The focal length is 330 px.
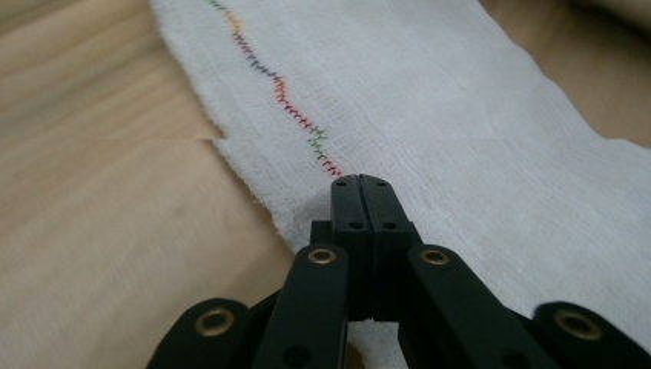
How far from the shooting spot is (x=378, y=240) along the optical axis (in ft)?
0.256

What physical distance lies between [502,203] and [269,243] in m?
0.098

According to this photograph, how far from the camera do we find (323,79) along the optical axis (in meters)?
0.155

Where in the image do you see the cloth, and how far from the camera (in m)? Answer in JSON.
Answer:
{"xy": [462, 116], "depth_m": 0.162}

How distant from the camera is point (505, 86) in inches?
7.27

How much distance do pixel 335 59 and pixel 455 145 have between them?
0.232 ft

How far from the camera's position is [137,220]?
0.413ft

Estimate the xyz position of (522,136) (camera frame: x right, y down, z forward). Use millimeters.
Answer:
(98, -24, 165)

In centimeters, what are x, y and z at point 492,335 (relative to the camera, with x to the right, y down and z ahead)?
(2.5, 2.3, 5.0)

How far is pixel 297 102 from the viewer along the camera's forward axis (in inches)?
5.70

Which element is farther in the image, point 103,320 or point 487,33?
point 487,33

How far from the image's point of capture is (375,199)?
93 mm

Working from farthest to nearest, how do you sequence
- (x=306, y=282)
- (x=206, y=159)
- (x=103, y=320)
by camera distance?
(x=206, y=159), (x=103, y=320), (x=306, y=282)

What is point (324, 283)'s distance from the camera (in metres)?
0.063

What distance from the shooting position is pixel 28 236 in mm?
117

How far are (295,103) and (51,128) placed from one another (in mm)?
101

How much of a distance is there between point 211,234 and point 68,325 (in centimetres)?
5.2

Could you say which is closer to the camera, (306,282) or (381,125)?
(306,282)
